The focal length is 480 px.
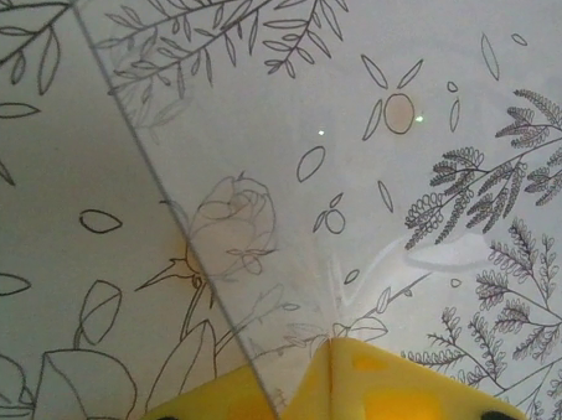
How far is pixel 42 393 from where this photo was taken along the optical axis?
77 mm

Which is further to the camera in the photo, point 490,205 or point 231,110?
point 490,205

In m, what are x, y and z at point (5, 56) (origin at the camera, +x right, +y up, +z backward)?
(-0.037, 0.021, -0.067)

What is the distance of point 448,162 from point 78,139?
83mm

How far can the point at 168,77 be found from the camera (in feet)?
0.257

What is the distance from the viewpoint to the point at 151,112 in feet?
0.256

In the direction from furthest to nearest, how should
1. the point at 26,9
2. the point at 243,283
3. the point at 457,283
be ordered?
the point at 457,283 → the point at 243,283 → the point at 26,9

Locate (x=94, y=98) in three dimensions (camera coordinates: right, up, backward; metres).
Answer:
(-0.028, 0.017, -0.074)

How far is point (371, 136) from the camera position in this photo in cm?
10.2

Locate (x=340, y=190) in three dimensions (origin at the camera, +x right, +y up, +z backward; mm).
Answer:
(12, 4, -100)

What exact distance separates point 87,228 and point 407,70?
0.073 meters

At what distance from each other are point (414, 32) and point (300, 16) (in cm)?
3.0

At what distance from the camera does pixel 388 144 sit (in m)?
0.105

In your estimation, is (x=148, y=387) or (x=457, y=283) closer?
(x=148, y=387)

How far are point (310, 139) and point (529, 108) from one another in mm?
75

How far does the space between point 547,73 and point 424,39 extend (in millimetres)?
52

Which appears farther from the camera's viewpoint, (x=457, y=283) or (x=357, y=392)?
(x=457, y=283)

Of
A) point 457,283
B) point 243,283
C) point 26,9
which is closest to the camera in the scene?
point 26,9

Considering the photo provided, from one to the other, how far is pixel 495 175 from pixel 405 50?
4.7cm

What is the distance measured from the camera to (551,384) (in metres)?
0.159

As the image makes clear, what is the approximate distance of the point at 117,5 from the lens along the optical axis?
0.073 meters

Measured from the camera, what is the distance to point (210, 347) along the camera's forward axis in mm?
90

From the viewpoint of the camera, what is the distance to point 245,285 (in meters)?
0.092
